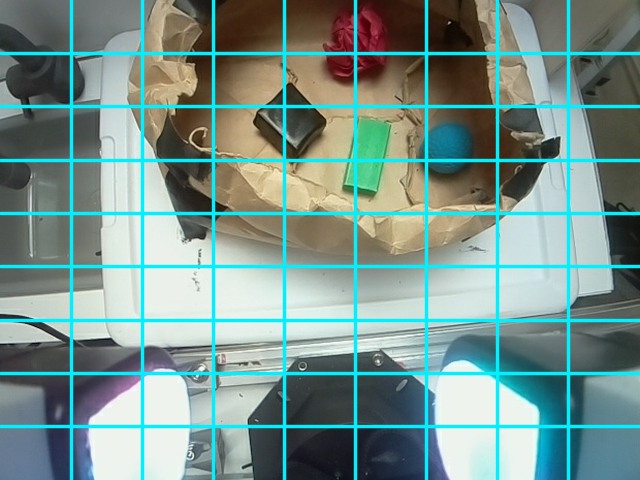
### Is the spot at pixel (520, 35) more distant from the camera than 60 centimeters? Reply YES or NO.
NO.

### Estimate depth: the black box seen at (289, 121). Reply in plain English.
I'd say 28.6 centimeters.

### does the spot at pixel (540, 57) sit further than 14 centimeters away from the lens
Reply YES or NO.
YES.

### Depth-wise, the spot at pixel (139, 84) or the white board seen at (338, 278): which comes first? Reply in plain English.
the spot at pixel (139, 84)

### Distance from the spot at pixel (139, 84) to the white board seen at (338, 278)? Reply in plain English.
Close to 20.8 centimeters.

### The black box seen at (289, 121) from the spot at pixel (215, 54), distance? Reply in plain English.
It comes to 11.0 centimeters.

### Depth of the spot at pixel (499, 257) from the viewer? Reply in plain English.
Close to 30.4 centimeters.

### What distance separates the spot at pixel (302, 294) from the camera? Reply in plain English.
The camera is 29.3 centimeters from the spot at pixel (302, 294).

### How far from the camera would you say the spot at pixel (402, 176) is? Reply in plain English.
It's 31.0 centimeters away.

